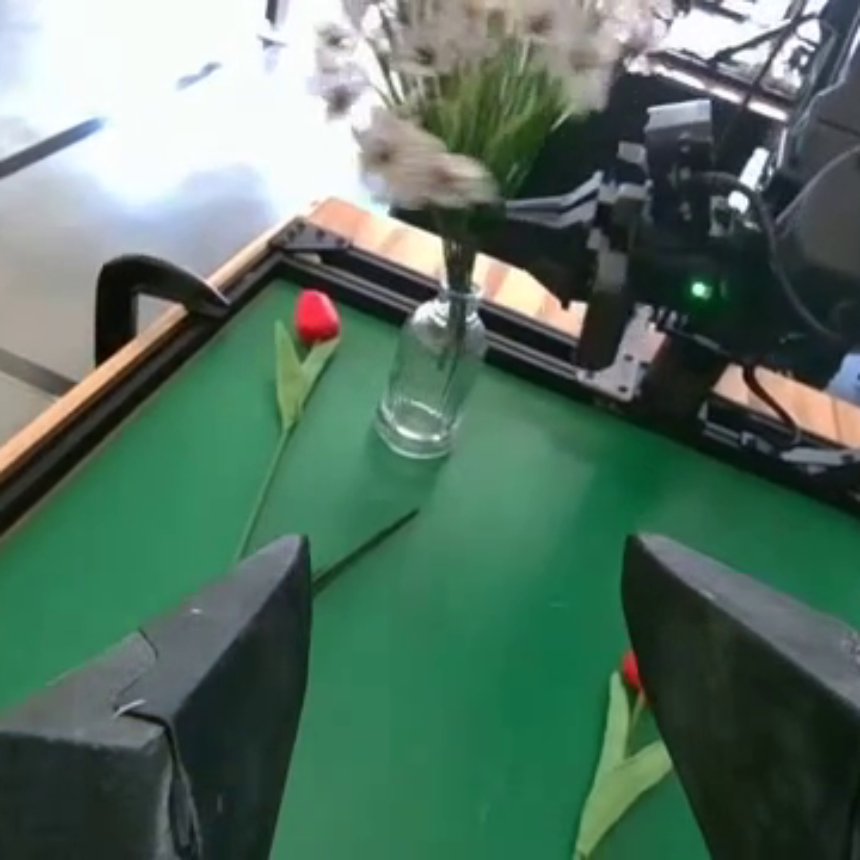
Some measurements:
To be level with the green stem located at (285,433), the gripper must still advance 41.5cm.
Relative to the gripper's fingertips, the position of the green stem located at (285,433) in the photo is higher.
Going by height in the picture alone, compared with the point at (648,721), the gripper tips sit higher.
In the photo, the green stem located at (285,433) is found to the left of the gripper.
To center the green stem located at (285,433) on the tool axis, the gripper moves 9.0cm left and 12.7cm down.
